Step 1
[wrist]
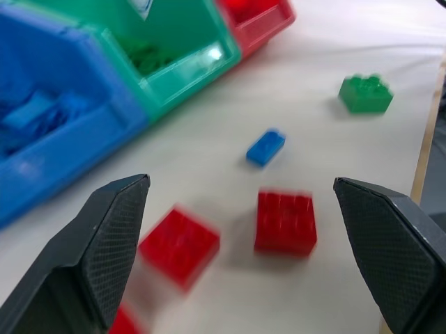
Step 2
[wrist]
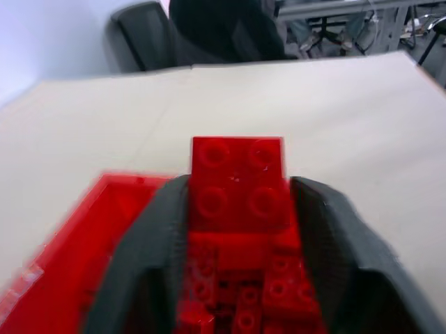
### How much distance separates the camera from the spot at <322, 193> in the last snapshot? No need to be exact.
79 mm.

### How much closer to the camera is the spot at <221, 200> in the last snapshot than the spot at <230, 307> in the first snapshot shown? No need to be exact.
37 mm.

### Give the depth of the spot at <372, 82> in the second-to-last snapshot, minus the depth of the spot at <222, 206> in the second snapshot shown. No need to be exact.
153 mm.

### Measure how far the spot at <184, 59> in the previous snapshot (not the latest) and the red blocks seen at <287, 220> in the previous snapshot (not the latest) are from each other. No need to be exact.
156 mm.

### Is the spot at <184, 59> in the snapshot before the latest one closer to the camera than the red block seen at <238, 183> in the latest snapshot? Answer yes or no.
No.

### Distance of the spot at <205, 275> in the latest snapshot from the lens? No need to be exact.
175 mm.

